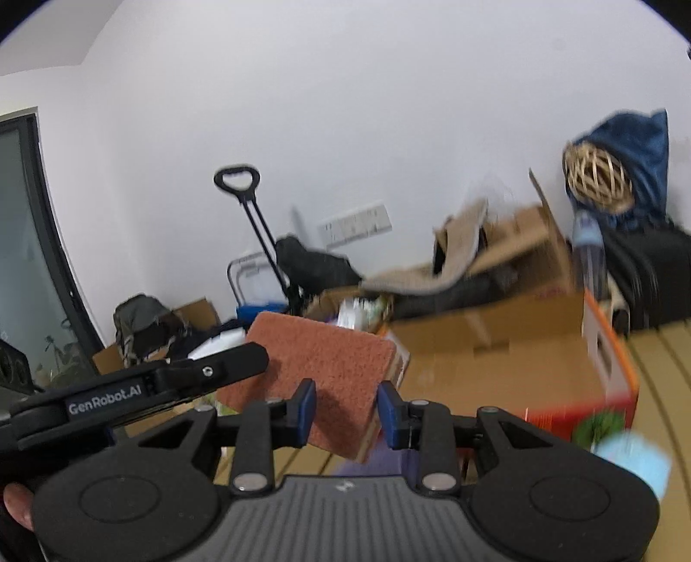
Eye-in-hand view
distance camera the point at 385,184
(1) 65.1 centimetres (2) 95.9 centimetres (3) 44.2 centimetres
2
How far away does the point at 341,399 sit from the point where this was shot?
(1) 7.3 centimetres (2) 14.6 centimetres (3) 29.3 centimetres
2
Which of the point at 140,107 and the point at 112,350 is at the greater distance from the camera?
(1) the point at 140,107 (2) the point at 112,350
2
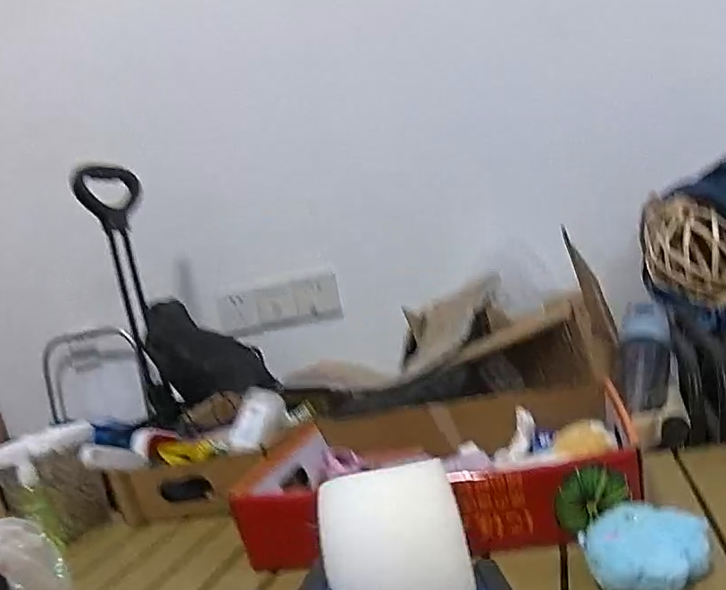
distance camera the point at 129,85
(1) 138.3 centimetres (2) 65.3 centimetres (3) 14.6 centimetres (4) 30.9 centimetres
1
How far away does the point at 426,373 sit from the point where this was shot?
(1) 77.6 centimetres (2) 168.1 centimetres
1
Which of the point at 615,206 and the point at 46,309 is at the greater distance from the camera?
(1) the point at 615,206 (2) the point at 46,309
2
